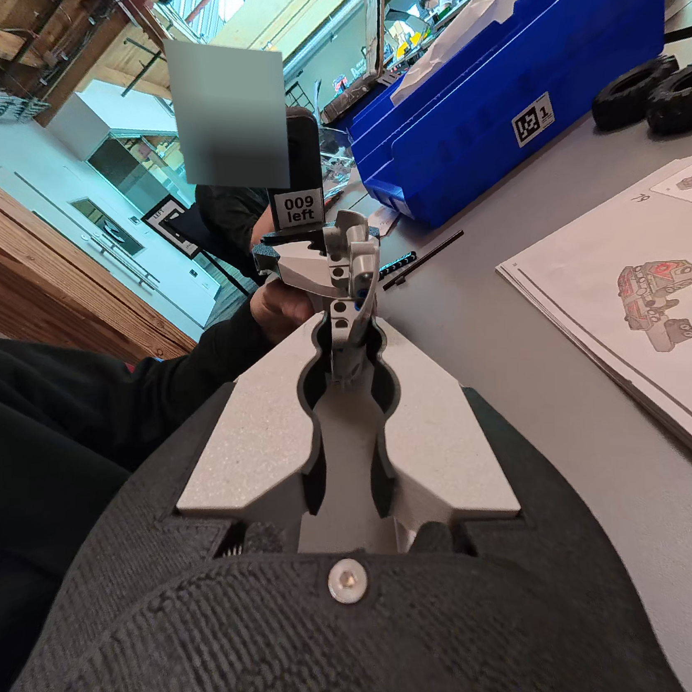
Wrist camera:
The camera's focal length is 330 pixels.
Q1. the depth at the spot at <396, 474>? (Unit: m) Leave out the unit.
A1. 0.069

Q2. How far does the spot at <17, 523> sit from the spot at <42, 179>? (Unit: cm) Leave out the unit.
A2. 480.0

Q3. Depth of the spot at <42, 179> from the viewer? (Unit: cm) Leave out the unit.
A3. 353.8

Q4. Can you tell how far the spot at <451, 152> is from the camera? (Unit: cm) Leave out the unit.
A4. 33.2

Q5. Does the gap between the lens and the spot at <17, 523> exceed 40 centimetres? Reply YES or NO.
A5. NO.

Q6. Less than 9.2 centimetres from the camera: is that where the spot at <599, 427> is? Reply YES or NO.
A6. NO.

